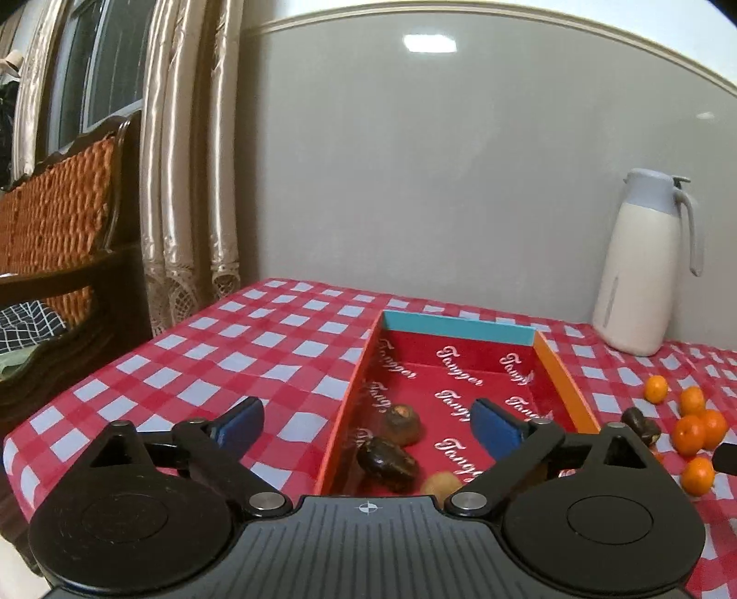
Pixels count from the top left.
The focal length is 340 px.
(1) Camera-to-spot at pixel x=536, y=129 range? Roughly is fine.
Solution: 45 cm
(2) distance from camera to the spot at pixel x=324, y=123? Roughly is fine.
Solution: 55 cm
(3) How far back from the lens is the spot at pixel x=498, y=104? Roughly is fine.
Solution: 46 cm
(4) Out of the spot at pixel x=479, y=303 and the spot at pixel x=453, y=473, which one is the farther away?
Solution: the spot at pixel x=479, y=303
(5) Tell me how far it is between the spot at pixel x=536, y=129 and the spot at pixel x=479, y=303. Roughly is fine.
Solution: 32 cm
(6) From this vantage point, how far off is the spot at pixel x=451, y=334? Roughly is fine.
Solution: 35 cm
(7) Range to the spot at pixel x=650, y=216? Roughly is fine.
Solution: 33 cm
